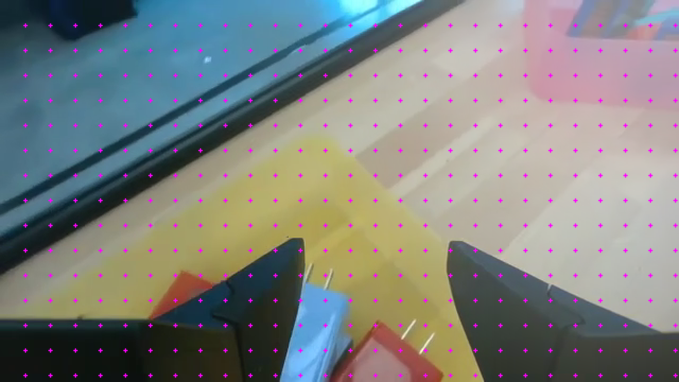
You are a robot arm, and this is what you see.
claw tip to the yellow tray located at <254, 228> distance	0.181 meters
